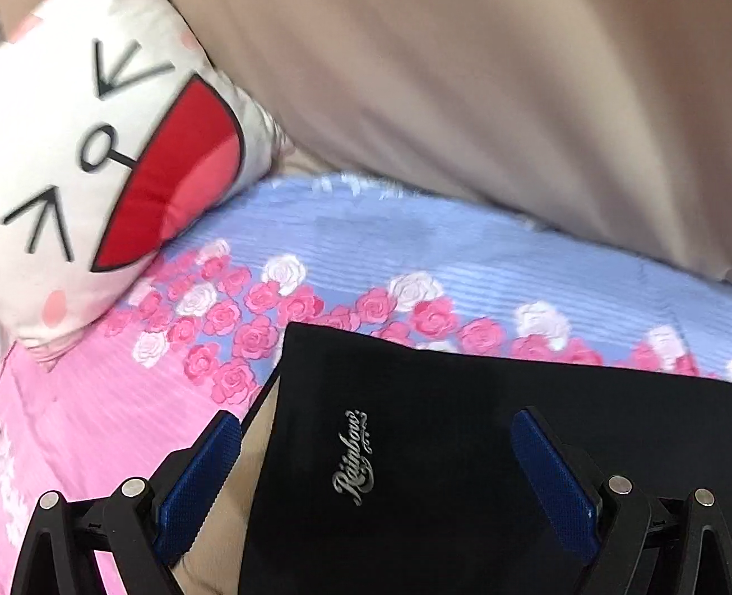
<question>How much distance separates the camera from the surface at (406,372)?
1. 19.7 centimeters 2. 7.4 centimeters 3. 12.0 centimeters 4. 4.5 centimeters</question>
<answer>1. 19.7 centimeters</answer>
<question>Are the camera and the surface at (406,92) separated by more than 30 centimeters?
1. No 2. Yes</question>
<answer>1. No</answer>
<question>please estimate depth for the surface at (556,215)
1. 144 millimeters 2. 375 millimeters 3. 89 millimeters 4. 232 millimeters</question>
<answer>4. 232 millimeters</answer>
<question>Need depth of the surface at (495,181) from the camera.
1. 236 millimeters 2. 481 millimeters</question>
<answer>1. 236 millimeters</answer>
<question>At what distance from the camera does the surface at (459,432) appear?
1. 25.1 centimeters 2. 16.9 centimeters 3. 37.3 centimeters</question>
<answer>2. 16.9 centimeters</answer>
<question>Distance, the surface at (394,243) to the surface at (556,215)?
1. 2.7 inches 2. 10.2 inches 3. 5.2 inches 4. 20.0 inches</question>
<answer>3. 5.2 inches</answer>
